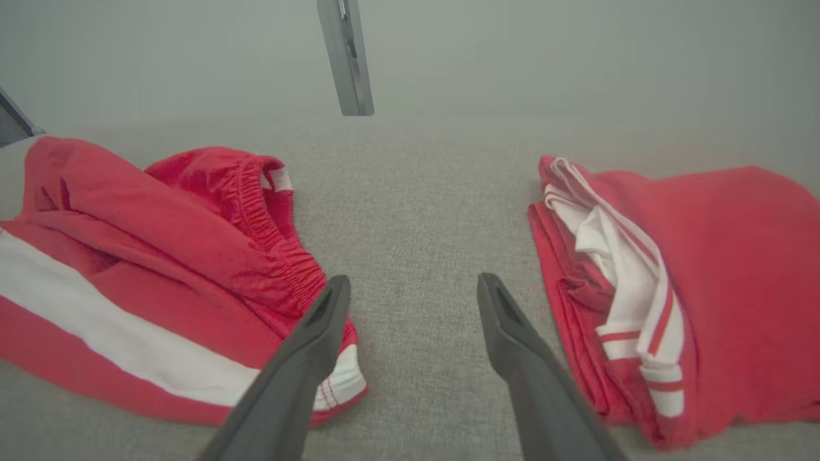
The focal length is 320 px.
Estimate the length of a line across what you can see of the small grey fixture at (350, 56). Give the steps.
Actual size ~ 6.9 cm
Opposite edges: (329, 60), (364, 54)
Size in the image = sqrt((364 - 329)**2 + (60 - 54)**2) = 36 px
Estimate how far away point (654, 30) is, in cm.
46.2
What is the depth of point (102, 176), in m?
0.185
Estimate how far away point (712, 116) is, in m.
0.521
